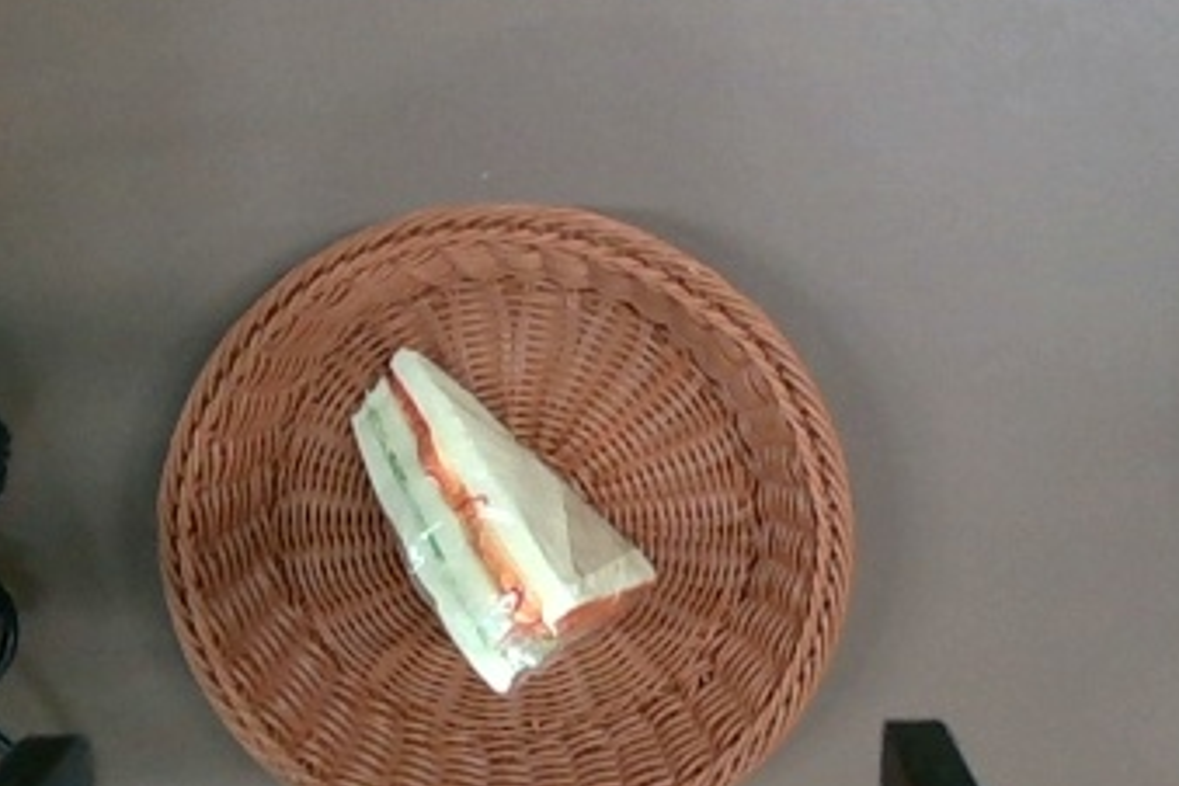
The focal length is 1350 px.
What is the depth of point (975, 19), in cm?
59.0
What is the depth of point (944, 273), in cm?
60.9
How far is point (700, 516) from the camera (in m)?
0.611
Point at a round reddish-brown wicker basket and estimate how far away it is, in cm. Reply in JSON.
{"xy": [690, 718], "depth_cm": 60.9}
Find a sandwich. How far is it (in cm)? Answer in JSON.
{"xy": [488, 523], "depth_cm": 52.0}
